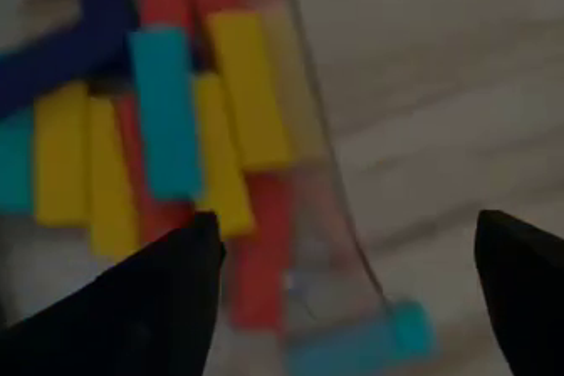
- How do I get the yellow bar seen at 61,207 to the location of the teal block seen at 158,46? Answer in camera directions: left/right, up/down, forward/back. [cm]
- right 4.8 centimetres / up 7.4 centimetres / back 0.8 centimetres
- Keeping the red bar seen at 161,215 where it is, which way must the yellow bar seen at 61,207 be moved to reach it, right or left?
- right
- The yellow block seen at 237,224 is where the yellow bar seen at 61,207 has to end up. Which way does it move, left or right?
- right
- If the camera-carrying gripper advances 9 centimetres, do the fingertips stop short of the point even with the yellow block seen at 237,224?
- yes
